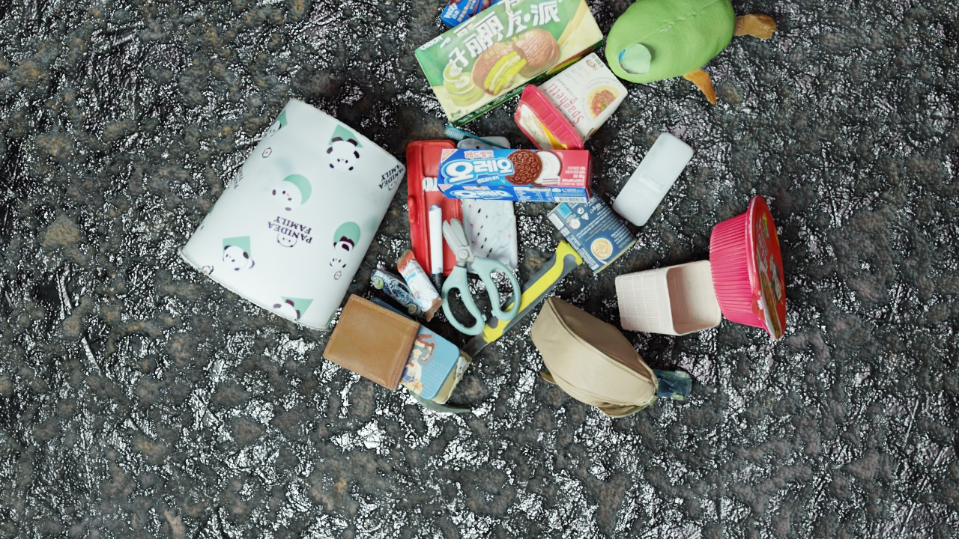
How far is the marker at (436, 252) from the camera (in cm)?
98.4
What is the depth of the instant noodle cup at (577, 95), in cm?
95.8
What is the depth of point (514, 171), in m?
0.906
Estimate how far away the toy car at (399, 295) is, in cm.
101.6
